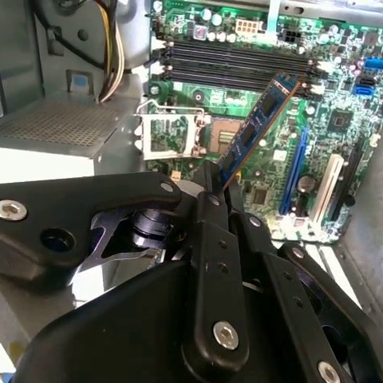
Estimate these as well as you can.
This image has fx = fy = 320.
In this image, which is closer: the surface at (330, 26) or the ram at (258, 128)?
The ram at (258, 128) is the nearer one.
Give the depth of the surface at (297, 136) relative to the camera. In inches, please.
I'd estimate 12.8 inches.
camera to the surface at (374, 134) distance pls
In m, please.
The surface at (374, 134) sits about 0.318 metres away.
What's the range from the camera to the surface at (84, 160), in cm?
Somewhere near 19.6 centimetres.
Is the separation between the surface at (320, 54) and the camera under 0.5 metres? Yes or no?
Yes
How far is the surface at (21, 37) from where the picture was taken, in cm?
That's 27.9 centimetres.
